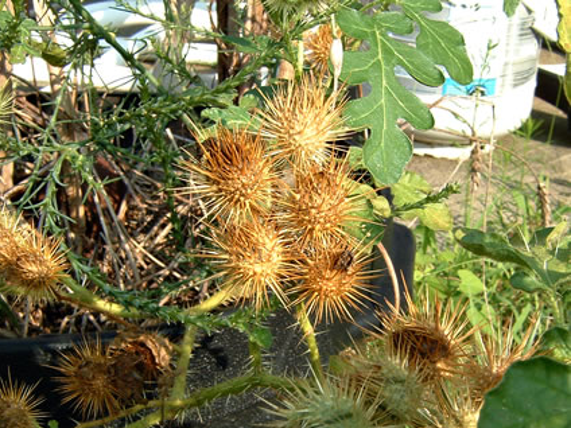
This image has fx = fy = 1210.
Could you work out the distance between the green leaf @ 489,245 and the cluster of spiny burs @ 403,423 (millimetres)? ~50 mm
